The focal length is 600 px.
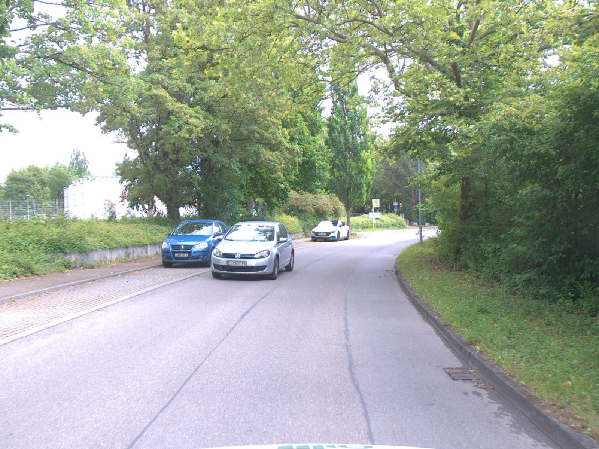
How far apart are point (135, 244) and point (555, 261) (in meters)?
15.0

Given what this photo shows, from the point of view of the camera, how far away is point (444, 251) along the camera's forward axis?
1982cm

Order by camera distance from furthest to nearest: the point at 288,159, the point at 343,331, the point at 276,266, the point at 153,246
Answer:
the point at 288,159 → the point at 153,246 → the point at 276,266 → the point at 343,331

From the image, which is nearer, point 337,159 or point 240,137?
point 240,137

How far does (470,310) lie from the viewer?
8788mm

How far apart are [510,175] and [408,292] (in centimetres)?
329

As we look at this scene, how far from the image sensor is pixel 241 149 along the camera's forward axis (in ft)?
92.3

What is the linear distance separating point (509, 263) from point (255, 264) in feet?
21.1

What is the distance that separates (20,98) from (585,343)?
58.0 ft

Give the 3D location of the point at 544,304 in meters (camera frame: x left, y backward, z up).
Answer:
(-3.69, -9.13, -1.14)

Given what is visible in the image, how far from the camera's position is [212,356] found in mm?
7069

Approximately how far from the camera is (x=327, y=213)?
169 feet

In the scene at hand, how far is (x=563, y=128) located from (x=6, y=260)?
42.7 feet

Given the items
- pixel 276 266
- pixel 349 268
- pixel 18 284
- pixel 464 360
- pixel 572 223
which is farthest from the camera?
pixel 349 268

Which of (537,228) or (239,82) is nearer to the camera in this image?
(537,228)

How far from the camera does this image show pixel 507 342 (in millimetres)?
6764

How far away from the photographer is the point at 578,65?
7641mm

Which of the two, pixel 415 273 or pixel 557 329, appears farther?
pixel 415 273

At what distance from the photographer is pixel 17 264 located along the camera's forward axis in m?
15.4

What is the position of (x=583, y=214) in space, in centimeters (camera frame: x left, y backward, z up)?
(-452, -966, 15)

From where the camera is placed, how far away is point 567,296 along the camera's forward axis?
9.90 metres

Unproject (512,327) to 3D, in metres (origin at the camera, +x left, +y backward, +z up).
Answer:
(-2.64, -7.52, -1.22)

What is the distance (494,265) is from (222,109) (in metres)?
16.0
